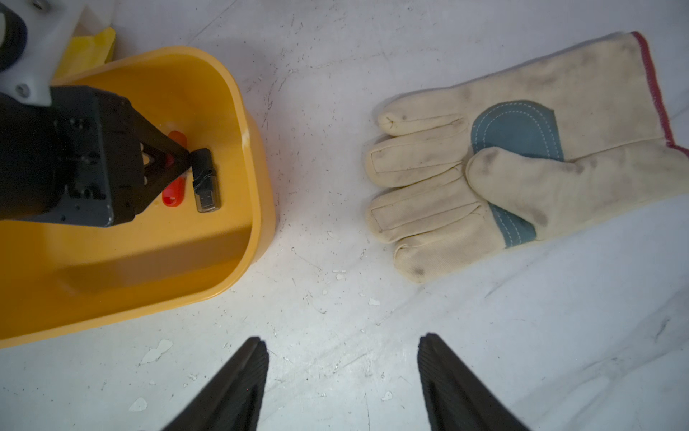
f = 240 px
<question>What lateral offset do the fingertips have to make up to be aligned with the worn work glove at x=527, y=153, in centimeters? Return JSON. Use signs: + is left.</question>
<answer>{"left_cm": -15.4}</answer>
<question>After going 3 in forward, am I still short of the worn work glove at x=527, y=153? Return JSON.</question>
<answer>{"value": true}</answer>
